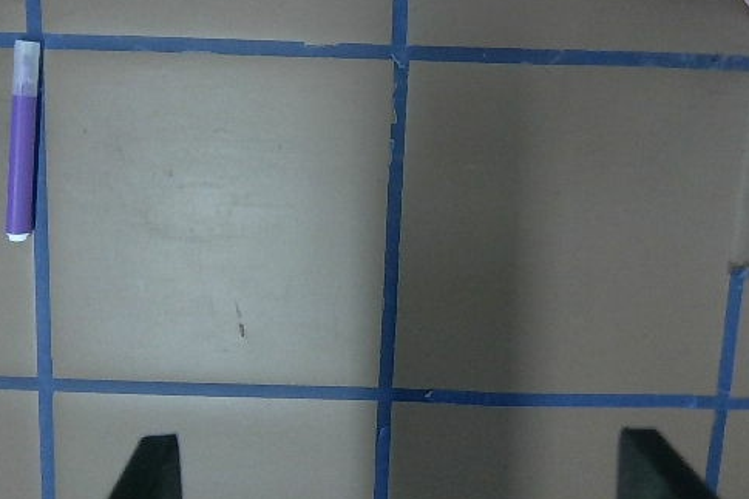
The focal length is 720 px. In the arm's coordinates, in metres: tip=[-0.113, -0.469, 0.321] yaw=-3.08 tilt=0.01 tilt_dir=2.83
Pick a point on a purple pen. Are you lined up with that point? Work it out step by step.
Purple pen: at (28, 51)
Where the gripper would land: (356, 217)
Gap right in the picture: about -0.213 m
Gap up in the picture: about 0.114 m
Picture right, in the arm's axes = (cos(yaw), sin(yaw)) = (cos(-3.08), sin(-3.08)) = (-0.998, -0.062)
Picture up, in the arm's axes = (-sin(yaw), cos(yaw)) = (0.062, -0.998)
Move = gap right * picture right + gap up * picture up = -0.213 * (-0.998, -0.062) + 0.114 * (0.062, -0.998) = (0.220, -0.101) m
Target = tip + move = (-0.113, -0.469) + (0.220, -0.101) = (0.107, -0.570) m
Distance to move = sqrt(0.220^2 + (-0.101)^2) = 0.242 m
Lined up (within 0.02 m)? 0.242 >= 0.02, so no
